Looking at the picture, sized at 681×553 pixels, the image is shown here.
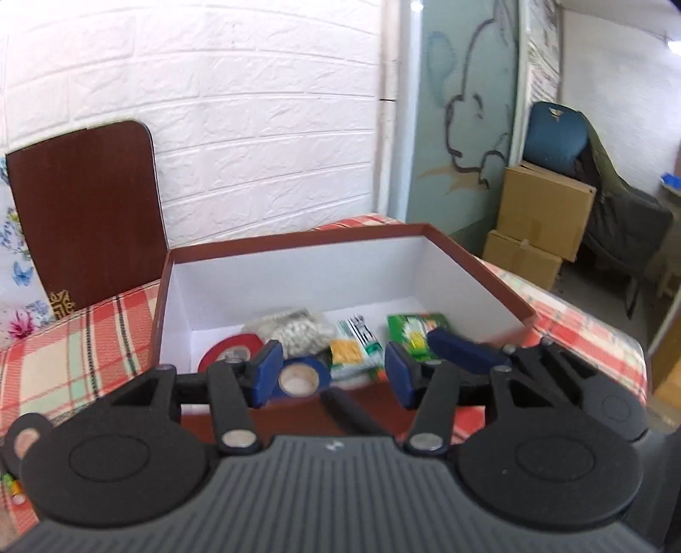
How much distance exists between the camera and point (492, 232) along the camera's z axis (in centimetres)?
110.2

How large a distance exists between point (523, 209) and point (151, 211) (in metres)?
1.16

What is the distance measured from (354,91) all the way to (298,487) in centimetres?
64.7

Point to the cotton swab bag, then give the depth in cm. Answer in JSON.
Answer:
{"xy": [294, 331], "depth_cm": 27.4}

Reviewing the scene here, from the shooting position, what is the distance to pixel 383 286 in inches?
14.71

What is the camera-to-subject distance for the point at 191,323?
0.31m

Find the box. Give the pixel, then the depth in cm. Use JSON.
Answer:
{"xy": [477, 277], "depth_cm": 27.8}

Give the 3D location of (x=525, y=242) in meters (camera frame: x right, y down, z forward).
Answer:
(0.730, -0.122, 1.034)

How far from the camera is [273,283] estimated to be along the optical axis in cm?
32.6

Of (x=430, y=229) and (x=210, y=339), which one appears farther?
(x=430, y=229)

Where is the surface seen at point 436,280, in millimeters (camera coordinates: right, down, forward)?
(116, 6, 343)

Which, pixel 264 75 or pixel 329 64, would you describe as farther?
pixel 329 64

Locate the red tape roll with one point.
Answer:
[228,351]

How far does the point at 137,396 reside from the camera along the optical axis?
0.07m

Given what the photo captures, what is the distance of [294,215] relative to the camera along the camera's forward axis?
0.59 meters

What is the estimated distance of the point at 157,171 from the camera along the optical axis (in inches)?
14.98

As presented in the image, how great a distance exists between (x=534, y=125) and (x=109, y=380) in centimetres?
160.0

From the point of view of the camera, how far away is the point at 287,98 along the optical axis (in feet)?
1.54

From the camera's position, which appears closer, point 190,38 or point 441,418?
point 441,418

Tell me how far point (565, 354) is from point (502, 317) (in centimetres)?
11.7
